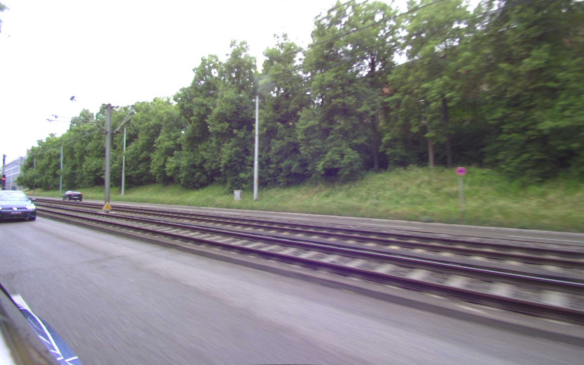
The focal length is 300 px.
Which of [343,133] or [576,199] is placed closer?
[576,199]

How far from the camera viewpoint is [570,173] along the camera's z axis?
16.7 m

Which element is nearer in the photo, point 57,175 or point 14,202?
point 14,202

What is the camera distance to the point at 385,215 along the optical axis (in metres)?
18.8

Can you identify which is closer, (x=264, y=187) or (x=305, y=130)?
(x=305, y=130)

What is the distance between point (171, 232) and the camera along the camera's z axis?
11424mm

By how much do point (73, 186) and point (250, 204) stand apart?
62.2 meters

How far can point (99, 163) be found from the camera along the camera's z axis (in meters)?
58.3

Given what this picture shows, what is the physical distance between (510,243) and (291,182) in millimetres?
21004

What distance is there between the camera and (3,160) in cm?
5174

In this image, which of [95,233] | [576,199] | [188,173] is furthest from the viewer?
[188,173]

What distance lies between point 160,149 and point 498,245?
42105 mm

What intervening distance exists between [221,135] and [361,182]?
57.9 ft

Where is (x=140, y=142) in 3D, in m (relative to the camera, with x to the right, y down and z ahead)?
(-22.86, -5.82, 47.07)

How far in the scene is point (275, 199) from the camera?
2637cm

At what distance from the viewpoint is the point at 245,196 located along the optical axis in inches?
1210

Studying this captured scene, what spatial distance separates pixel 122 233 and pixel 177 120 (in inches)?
1493

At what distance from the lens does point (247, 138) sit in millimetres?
33458

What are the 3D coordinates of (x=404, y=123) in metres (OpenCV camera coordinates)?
(9.32, -4.45, 24.18)

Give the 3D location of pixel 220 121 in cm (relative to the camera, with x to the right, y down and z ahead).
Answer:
(-761, -653, 3418)

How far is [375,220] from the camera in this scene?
18722 millimetres

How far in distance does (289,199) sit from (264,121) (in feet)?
32.9

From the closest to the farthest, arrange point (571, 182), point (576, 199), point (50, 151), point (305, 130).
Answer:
point (576, 199), point (571, 182), point (305, 130), point (50, 151)
